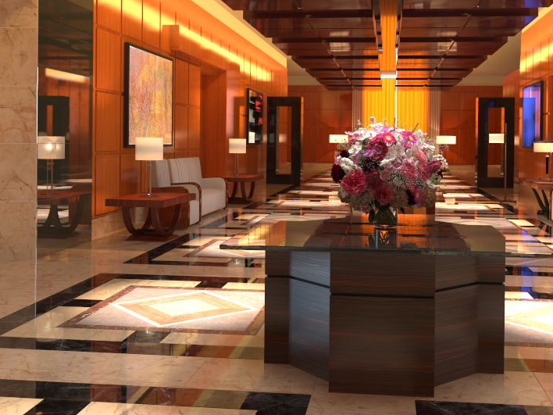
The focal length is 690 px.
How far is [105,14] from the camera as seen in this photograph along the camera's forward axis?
8.88m

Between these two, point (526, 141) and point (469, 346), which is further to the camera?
point (526, 141)

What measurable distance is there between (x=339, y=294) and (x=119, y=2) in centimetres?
705

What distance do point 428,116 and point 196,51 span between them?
19.4 m

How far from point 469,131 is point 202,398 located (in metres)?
28.2

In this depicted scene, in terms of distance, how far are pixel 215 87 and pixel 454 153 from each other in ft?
58.4

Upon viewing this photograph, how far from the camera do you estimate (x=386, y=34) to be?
1844 cm

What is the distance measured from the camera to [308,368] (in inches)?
150

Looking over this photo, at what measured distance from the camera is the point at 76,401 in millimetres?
3451

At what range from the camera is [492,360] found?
378cm

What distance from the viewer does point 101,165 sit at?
8.98 metres

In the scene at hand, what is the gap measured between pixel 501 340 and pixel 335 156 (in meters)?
27.5

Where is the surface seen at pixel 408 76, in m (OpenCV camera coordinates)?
(4.08, -4.06, 21.02)

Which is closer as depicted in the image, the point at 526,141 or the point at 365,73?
the point at 526,141

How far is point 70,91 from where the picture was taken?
25.9 ft

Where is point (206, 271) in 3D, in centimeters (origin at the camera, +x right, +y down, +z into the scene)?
(-66, 60, 669)

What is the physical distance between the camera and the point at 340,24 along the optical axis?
11.8m

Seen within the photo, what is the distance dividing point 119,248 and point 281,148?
51.8 feet

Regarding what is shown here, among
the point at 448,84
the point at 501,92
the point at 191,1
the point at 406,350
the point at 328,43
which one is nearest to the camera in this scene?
the point at 406,350

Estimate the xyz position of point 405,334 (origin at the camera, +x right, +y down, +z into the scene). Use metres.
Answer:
(0.64, 0.62, 3.45)

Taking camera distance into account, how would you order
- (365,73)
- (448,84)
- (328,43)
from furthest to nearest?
(448,84) → (365,73) → (328,43)

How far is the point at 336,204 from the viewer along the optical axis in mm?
13644

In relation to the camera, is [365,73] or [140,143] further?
[365,73]
